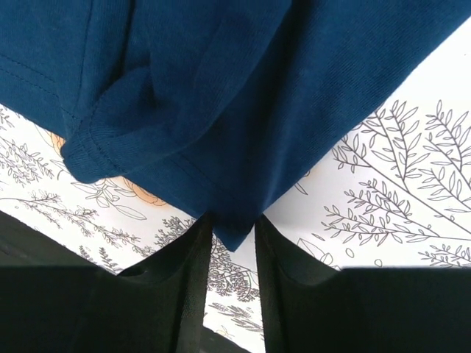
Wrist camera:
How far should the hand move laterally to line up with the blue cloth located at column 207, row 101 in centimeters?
0.7 centimeters to the left.
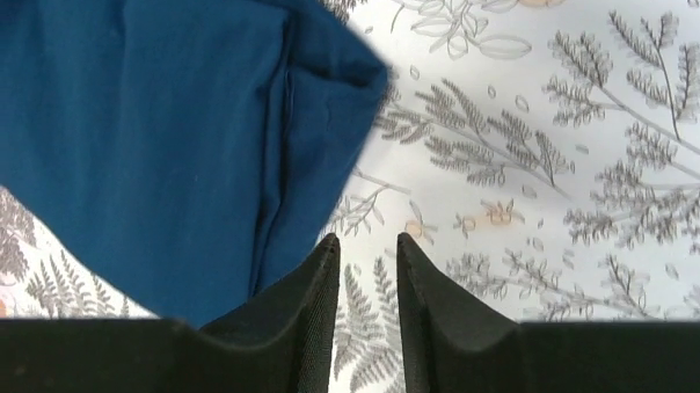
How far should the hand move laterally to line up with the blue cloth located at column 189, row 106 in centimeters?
9.1 centimeters to the left.
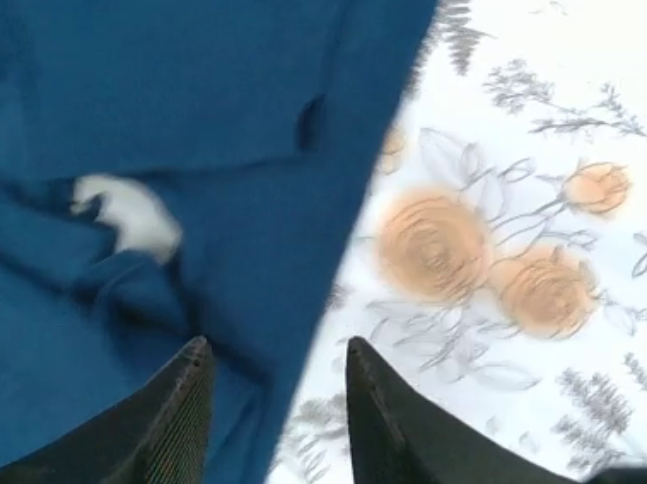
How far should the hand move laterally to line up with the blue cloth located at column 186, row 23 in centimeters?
3.8 centimeters to the left.
